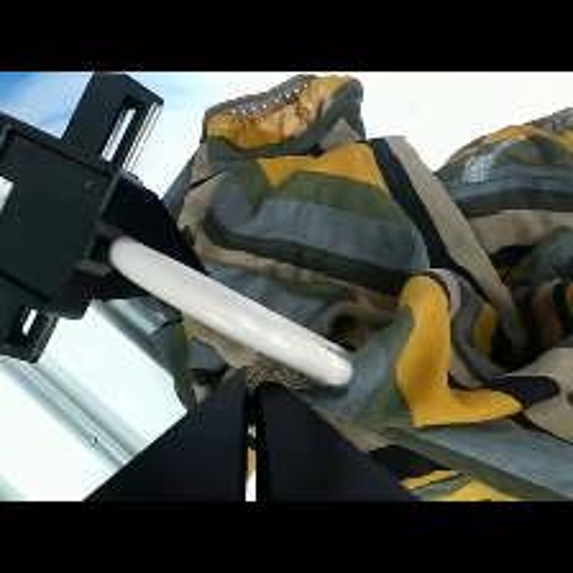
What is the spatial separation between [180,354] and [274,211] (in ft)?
0.519

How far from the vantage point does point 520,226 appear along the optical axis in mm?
370

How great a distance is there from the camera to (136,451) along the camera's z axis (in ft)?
1.663

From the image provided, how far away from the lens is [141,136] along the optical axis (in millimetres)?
278

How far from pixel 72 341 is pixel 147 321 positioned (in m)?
0.077

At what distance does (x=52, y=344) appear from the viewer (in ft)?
1.706

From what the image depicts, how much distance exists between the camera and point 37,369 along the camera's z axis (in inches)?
20.81

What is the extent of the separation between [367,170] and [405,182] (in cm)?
2.4

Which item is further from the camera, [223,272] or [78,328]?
[78,328]

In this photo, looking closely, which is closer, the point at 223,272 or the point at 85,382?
the point at 223,272

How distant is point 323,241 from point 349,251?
1.6 centimetres

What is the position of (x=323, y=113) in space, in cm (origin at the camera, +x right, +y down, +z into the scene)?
(5.1, -13.9, 40.0)

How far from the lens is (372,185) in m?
0.335

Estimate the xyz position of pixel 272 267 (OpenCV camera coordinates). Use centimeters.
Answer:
(1.4, -2.9, 34.7)

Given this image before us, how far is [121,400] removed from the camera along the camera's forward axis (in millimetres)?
505

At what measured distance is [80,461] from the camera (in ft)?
1.731

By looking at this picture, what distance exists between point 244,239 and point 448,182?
0.446 ft

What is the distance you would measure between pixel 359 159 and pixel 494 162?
0.091 m

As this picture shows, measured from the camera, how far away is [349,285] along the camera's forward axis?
331mm

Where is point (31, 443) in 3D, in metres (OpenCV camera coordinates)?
(-0.200, 0.117, 0.544)

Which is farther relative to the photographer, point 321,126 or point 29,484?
point 29,484
